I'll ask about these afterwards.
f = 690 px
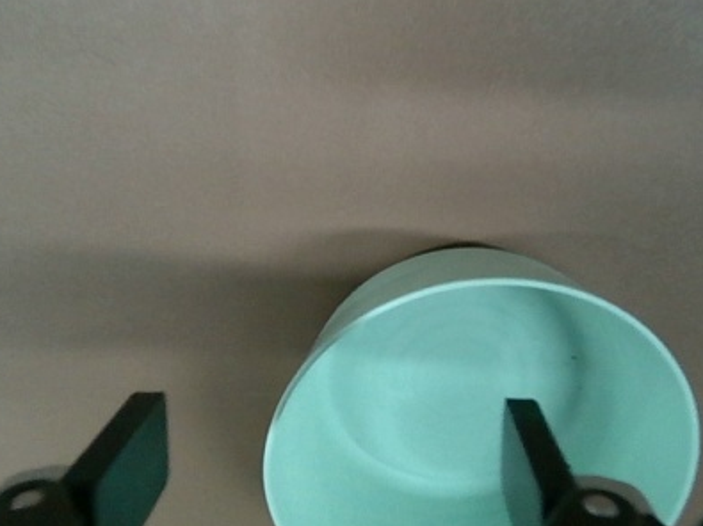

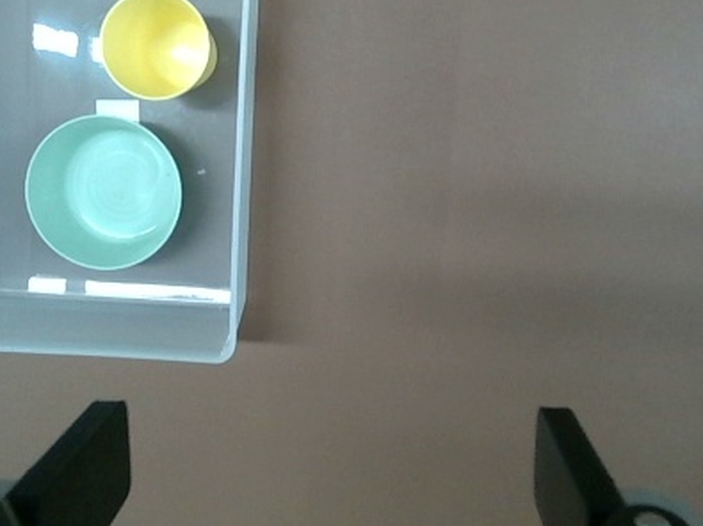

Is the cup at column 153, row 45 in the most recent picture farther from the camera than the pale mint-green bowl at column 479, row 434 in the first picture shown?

Yes.

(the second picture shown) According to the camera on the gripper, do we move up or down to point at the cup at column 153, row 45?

Up.

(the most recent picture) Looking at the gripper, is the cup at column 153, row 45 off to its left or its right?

Left.

